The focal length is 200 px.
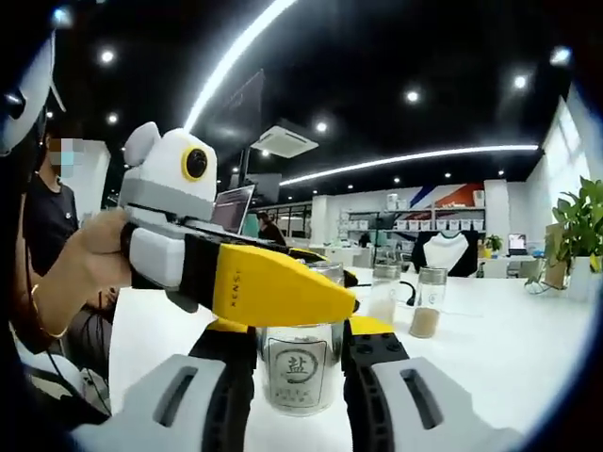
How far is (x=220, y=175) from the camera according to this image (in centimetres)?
473.8

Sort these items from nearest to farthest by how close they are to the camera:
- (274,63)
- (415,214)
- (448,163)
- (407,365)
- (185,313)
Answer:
1. (407,365)
2. (185,313)
3. (274,63)
4. (448,163)
5. (415,214)

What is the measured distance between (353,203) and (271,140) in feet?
10.93

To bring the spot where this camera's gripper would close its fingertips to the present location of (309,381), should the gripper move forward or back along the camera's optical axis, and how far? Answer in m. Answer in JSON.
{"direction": "back", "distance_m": 0.050}

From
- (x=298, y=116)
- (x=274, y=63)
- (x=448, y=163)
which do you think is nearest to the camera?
(x=274, y=63)

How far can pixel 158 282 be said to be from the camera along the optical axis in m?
0.07

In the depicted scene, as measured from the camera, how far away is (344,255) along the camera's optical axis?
3.61m

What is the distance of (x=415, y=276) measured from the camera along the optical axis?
2.810ft

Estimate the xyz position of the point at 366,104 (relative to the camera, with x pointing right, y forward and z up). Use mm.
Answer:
(986, 2370, 1769)

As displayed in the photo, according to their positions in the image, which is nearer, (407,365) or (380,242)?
(407,365)

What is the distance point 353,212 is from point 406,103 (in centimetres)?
364.8

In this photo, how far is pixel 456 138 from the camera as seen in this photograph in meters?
2.60

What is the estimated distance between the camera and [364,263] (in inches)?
156.10

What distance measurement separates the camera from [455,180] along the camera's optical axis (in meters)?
3.89

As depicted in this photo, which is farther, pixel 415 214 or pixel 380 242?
pixel 415 214

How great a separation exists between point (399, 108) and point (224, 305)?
10.687 ft

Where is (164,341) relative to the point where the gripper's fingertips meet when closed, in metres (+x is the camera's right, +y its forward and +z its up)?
(-0.201, 0.070, -0.107)

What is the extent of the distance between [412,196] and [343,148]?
8.442 feet

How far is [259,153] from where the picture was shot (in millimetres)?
4172

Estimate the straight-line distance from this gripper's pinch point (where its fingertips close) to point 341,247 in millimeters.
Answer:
3859

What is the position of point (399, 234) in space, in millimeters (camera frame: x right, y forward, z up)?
(2651, 4808, -208)

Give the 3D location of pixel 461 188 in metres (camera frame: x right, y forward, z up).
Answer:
(4.098, 3.730, 0.944)

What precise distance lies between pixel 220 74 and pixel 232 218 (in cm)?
187.2

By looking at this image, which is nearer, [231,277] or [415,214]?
[231,277]

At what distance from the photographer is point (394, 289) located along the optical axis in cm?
32.0

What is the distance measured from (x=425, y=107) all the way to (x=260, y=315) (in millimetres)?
3328

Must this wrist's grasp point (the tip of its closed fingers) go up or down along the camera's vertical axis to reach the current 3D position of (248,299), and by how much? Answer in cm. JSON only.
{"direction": "up", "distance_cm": 3.1}
